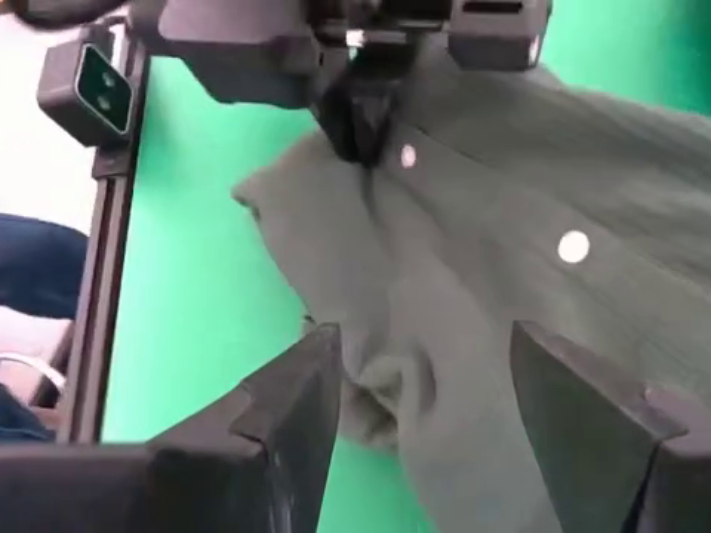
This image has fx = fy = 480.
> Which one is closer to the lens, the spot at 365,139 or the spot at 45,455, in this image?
The spot at 45,455 is in front.
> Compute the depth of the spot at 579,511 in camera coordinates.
0.075 metres from the camera.
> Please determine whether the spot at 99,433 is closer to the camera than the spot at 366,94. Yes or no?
no
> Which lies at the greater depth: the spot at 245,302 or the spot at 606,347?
I'd go with the spot at 245,302.
